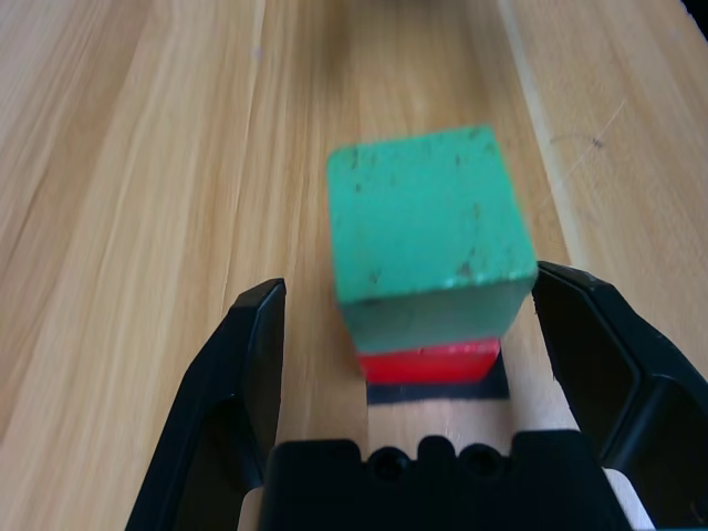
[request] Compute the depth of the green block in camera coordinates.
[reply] 90 mm.
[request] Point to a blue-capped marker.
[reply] I'd need a view that shows the blue-capped marker, and this one doesn't.
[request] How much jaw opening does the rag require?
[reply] This photo doesn't show any rag.
